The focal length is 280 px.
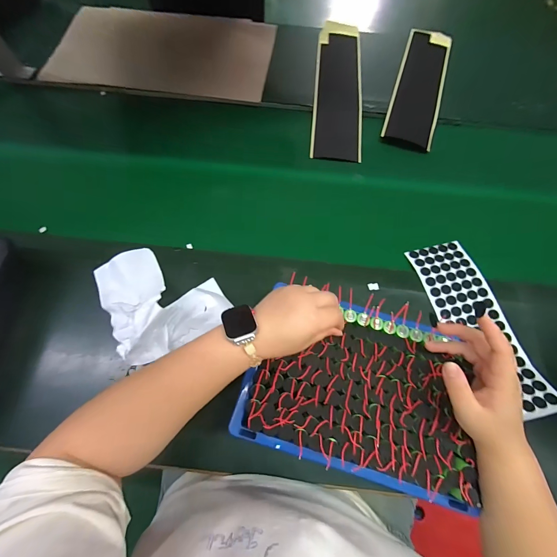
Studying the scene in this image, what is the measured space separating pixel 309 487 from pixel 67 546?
27.3 cm

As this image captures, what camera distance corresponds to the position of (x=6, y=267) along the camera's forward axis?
0.421 metres

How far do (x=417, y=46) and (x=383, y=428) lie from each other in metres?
0.970

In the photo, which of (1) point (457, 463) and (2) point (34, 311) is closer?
(1) point (457, 463)

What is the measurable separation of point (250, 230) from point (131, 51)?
0.547m

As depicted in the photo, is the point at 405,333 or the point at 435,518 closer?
the point at 405,333

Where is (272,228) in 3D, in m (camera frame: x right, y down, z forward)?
(-0.018, -0.165, 0.935)

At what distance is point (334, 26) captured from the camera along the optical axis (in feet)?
2.608

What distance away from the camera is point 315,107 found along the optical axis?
662mm

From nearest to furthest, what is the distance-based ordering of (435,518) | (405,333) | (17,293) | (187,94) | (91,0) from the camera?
(405,333) < (17,293) < (435,518) < (187,94) < (91,0)

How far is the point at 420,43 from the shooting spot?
79.0cm

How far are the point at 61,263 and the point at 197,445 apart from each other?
15.68 inches

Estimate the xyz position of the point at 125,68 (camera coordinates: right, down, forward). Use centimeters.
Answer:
(-39.8, -54.6, 73.3)

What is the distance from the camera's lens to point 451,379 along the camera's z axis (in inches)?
11.81

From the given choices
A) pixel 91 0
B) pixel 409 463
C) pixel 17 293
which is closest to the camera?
pixel 409 463

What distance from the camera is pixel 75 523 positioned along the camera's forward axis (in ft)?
0.670

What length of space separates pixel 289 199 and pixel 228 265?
463 millimetres

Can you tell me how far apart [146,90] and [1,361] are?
723mm

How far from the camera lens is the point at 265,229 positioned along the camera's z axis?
93.4cm

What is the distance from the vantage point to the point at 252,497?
30.2cm

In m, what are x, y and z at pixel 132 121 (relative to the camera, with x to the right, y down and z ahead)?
(-0.414, -0.445, 0.798)

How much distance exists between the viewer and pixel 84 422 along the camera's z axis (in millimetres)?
260

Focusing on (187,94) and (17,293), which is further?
(187,94)
